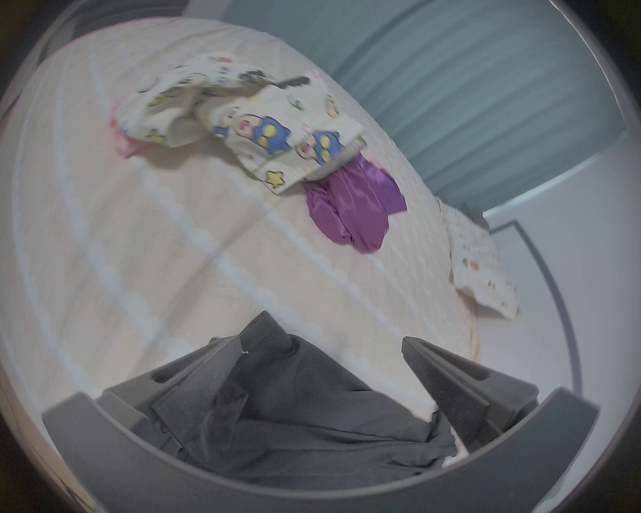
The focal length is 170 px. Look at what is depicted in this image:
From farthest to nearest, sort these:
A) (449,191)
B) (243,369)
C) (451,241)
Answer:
1. (449,191)
2. (451,241)
3. (243,369)

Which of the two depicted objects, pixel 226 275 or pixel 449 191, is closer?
pixel 226 275

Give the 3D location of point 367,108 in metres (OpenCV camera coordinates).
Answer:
(0.354, -1.100, 1.017)

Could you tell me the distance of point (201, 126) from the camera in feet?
0.45

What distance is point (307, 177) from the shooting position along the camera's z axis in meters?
0.20

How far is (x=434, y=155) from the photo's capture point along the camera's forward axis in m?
1.04

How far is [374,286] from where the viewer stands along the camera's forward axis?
253 mm

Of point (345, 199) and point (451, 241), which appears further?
point (451, 241)

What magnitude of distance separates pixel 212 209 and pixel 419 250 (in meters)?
0.46

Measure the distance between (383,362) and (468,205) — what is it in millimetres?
1613

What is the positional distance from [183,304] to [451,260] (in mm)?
809

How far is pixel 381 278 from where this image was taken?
0.27 m

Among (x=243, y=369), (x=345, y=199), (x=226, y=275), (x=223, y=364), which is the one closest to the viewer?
(x=223, y=364)

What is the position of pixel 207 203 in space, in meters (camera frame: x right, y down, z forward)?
(-0.109, -0.052, 0.148)

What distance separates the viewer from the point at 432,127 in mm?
916

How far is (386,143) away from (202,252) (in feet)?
2.99

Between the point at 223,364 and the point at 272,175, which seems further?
the point at 272,175

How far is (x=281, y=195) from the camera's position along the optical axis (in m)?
0.21

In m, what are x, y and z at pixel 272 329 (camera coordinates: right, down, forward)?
(-0.038, 0.060, 0.134)

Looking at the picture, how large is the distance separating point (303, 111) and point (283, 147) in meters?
0.05

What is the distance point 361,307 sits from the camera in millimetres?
221

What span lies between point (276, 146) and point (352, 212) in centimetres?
12.1

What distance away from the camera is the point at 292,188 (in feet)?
0.73
